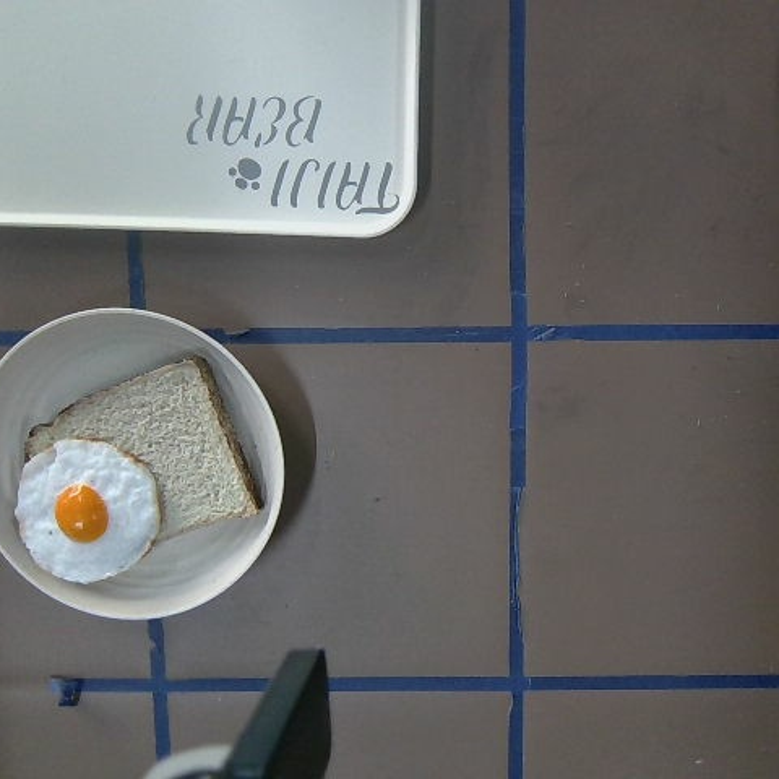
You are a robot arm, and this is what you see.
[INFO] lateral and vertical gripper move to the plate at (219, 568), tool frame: left: 19.4 cm and down: 9.6 cm
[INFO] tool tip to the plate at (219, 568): 39.0 cm
